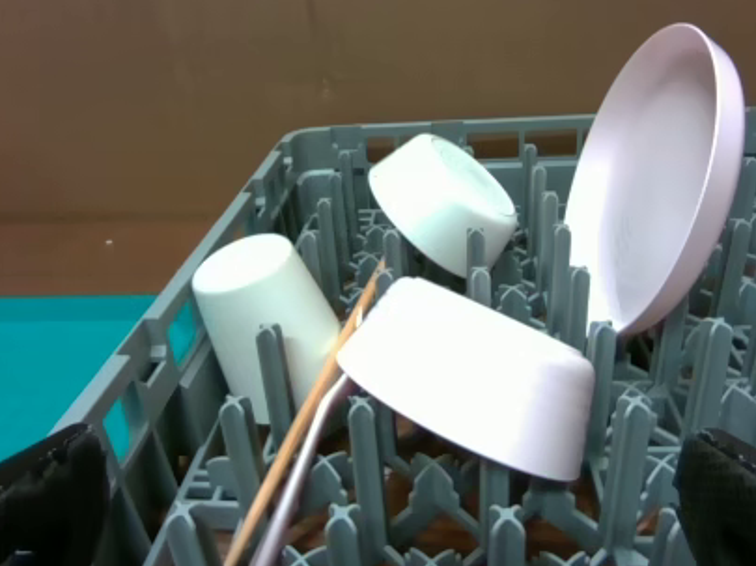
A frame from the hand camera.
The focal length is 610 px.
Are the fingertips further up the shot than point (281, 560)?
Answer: Yes.
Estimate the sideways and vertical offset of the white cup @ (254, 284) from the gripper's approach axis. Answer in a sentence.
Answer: In the end effector's frame, pointing the fingers straight at the white cup @ (254, 284) calls for a shift of 6.9 cm to the left and 7.6 cm down.
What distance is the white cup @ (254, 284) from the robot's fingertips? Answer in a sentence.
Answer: The white cup @ (254, 284) is located 21.7 cm from the end effector's fingertips.
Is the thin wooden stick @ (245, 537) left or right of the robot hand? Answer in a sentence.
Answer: Relative to the gripper, the thin wooden stick @ (245, 537) is on the left.
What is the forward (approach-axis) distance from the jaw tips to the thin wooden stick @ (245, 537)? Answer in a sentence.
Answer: Depth-wise, along the approach, the thin wooden stick @ (245, 537) lies in front of the fingers by 9.5 cm.
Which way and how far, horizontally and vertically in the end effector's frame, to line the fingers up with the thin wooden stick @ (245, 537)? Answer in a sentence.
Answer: The in-plane displacement from the gripper axis to the thin wooden stick @ (245, 537) amounts to 5.8 cm to the left and 13.6 cm down.
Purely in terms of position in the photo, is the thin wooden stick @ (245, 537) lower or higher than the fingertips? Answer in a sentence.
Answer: The thin wooden stick @ (245, 537) is lower in the photo.
